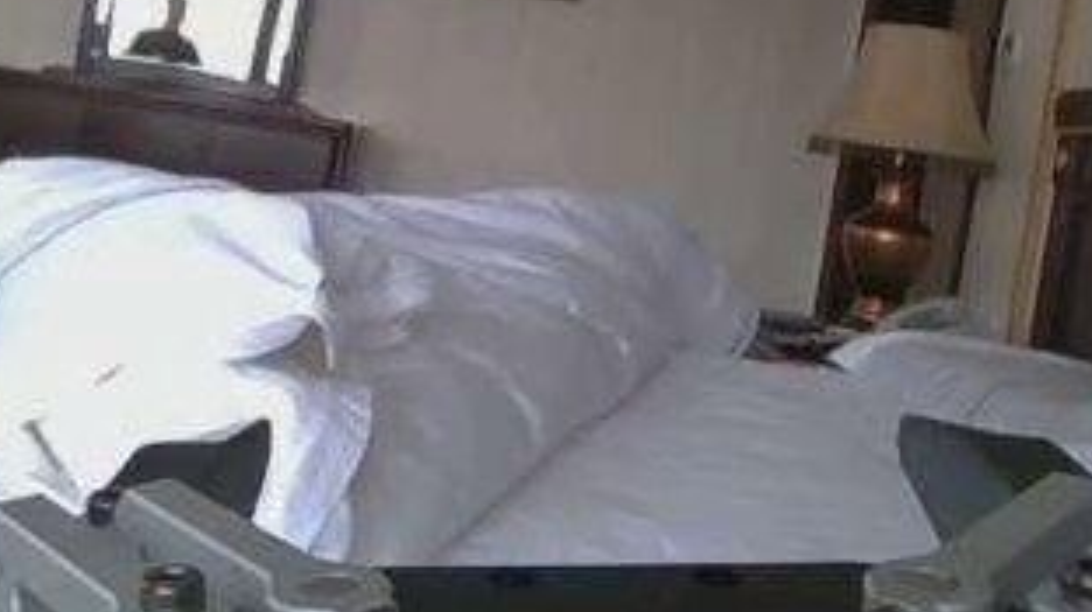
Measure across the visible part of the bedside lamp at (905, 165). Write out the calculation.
Actual size ≈ 56.8 cm
Endpoints: (878, 24), (924, 264)
Size in pixels = √((924 - 878)² + (264 - 24)²) = 244 px
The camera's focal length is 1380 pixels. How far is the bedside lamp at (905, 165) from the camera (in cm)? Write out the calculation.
Depth = focal length × actual size / size in pixels = 1380 × 56.8 / 244 = 321.2 cm
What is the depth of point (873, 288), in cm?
322.5
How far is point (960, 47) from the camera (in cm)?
320.0
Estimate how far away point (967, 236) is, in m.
3.35
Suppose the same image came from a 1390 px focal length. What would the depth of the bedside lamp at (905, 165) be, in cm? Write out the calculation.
Depth = focal length × actual size / size in pixels = 1390 × 56.8 / 244 = 323.6 cm
